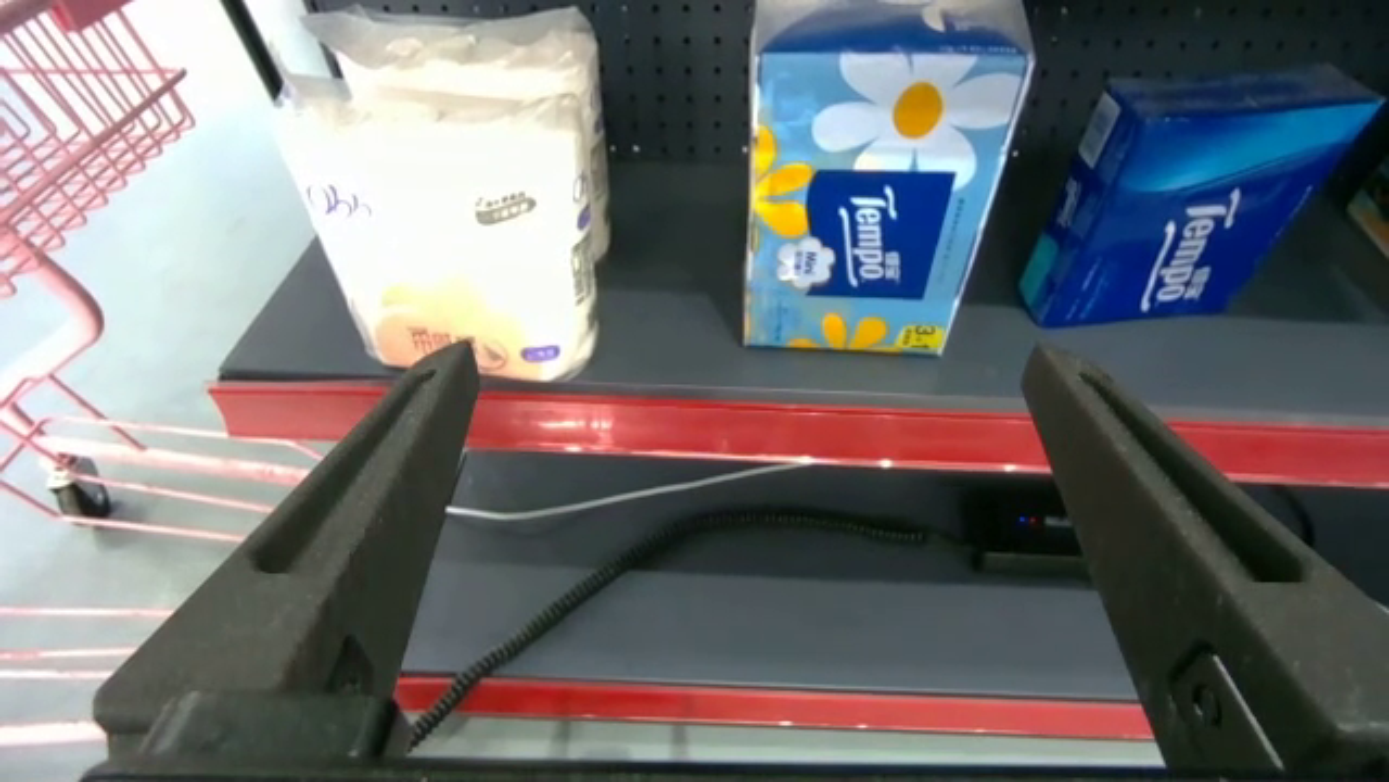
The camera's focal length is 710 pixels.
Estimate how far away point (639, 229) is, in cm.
57.5
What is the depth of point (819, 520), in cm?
85.0
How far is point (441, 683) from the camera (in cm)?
73.5
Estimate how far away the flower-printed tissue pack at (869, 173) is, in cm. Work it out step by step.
Real size ≈ 13.2 cm
Edge pixels: (751, 170), (999, 177)
Size in the image = √((999 − 751)² + (177 − 170)²) = 248 px
Distance = focal length × real size ÷ size in the image = 710 × 13.2 ÷ 248 = 37.8 cm
